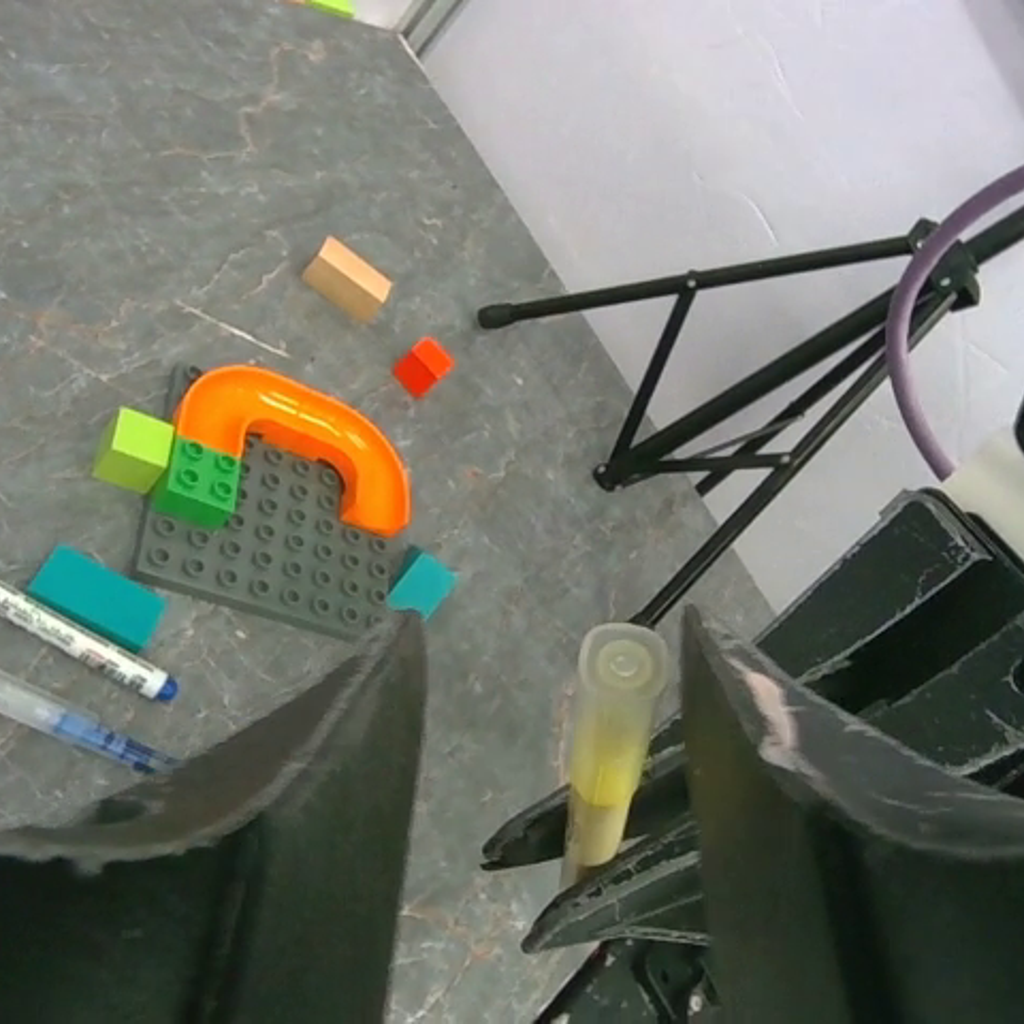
Prompt: Is the pixel column number of the orange arch higher than that of the image's centre column?
Response: no

Prompt: With col = int(2 * x / width), which index would the green brick near (199,485) get, column 0 or column 1?
Response: column 0

Prompt: The green brick near (199,485) would fall on which page of a book spread, left or right, if the image is printed mirrored?
Response: right

